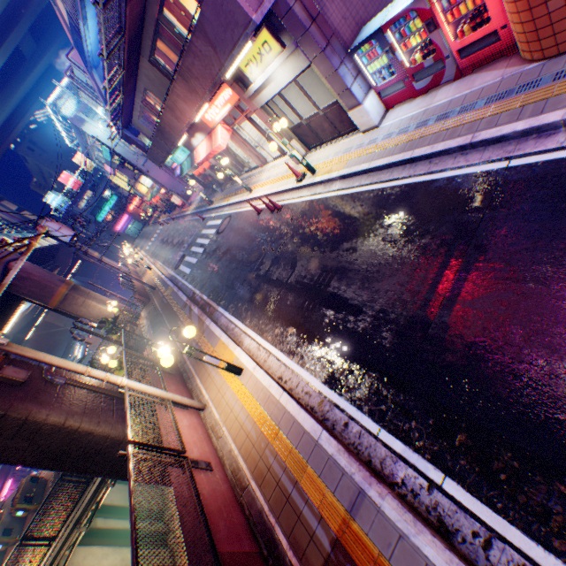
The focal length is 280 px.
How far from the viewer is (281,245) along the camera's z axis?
10.1 meters

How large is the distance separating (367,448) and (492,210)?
175 inches

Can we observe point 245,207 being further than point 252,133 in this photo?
No

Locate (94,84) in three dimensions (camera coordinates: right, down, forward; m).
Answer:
(-12.65, -13.30, 18.95)

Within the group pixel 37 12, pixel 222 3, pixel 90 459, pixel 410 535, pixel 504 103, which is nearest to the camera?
pixel 410 535

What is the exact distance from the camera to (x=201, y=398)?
27.7 ft

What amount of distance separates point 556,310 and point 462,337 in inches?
43.3

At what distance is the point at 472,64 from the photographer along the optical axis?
256 inches

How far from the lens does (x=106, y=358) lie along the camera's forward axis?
11320 mm

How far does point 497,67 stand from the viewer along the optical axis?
6195 mm

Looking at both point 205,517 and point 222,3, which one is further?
point 222,3

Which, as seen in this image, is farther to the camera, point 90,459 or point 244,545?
point 90,459

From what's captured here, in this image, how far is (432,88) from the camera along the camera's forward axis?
7461mm

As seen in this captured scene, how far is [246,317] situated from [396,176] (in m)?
6.05

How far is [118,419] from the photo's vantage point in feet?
27.6

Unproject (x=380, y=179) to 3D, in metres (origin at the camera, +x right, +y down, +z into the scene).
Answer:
(2.65, -2.82, 7.67)

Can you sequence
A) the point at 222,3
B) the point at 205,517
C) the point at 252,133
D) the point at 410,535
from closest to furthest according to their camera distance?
1. the point at 410,535
2. the point at 205,517
3. the point at 222,3
4. the point at 252,133

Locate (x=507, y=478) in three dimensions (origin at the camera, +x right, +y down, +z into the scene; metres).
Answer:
(2.48, 2.17, 3.14)

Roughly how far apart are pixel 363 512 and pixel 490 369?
8.44 ft

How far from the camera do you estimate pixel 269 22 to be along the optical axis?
7.69 metres

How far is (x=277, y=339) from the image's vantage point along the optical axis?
7.54m

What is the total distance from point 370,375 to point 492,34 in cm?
744

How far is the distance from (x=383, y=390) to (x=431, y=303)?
65.8 inches
